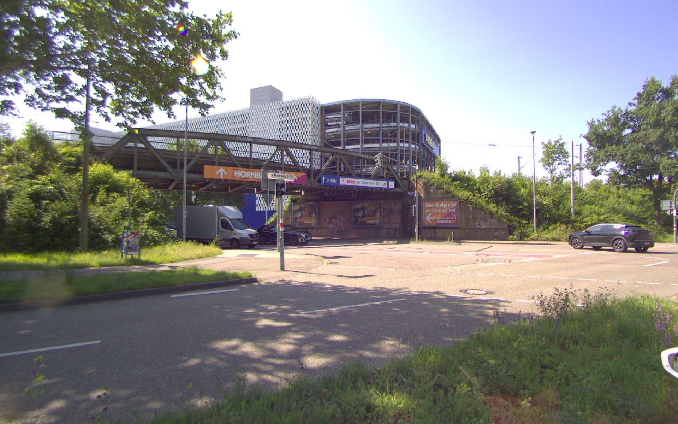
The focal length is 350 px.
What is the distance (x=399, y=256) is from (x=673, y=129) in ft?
182

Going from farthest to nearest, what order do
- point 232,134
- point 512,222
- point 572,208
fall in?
1. point 572,208
2. point 512,222
3. point 232,134

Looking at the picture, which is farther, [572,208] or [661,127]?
[661,127]

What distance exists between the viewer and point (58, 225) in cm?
1629

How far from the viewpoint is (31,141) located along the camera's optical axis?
2068cm

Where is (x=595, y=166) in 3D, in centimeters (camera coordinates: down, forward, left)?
(-686, 5180, -3784)

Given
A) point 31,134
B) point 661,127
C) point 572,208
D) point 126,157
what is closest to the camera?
point 31,134

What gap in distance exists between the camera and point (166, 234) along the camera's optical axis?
70.4ft

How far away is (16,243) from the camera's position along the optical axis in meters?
15.9

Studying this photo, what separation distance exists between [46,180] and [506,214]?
36300 mm

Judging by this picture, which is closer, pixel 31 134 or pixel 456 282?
pixel 456 282

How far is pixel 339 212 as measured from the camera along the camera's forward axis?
41604mm

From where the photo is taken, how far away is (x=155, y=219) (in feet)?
73.3

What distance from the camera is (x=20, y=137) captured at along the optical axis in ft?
63.0

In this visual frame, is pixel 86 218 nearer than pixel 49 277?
No

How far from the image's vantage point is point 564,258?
1559 centimetres

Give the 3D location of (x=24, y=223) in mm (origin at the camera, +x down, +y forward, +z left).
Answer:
(413, 15866, 14453)

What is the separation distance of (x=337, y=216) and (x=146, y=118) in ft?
102

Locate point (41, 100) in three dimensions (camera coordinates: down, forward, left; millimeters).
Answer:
(-3136, 9999, 8644)

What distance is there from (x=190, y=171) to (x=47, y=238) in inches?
504

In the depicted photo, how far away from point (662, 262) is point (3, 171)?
98.4ft

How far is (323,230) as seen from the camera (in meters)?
42.4

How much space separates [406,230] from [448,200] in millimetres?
5457
